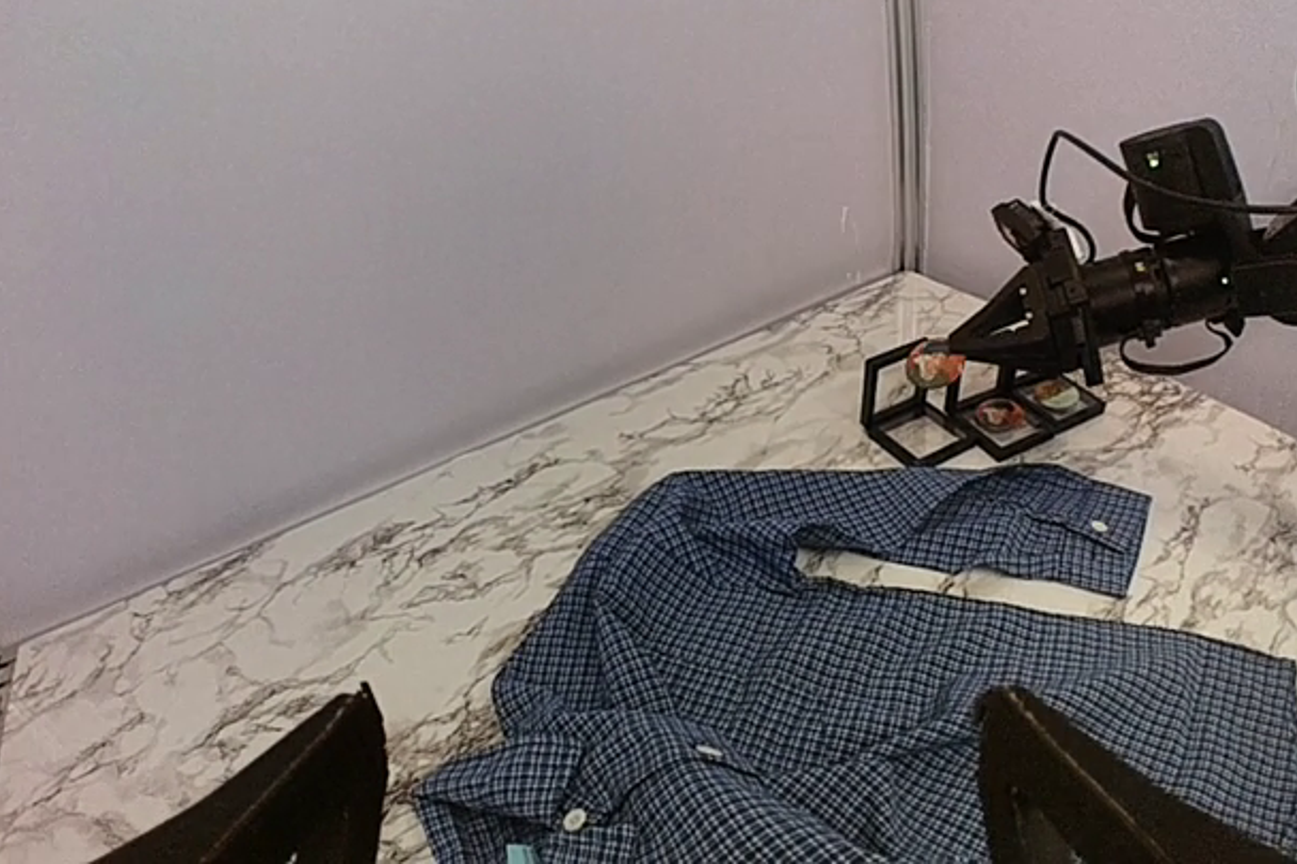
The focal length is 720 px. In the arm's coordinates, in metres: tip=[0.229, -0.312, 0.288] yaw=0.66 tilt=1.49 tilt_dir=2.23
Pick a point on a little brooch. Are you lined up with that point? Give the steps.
Little brooch: at (935, 365)
Going straight down, the gripper lands: below the image
Error right in the image: about 0.163 m
Error up in the image: about 0.353 m
Image right, in the arm's axes = (cos(yaw), sin(yaw)) = (cos(0.66), sin(0.66)) = (0.790, 0.613)
Image up, in the arm's axes = (-sin(yaw), cos(yaw)) = (-0.613, 0.790)
Move = error right * image right + error up * image up = 0.163 * (0.790, 0.613) + 0.353 * (-0.613, 0.790) = (-0.088, 0.379) m
Target = tip + move = (0.229, -0.312) + (-0.088, 0.379) = (0.141, 0.067) m
Distance to move = sqrt((-0.088)^2 + 0.379^2) = 0.389 m
Lined up (within 0.02 m)? 0.389 >= 0.02, so no
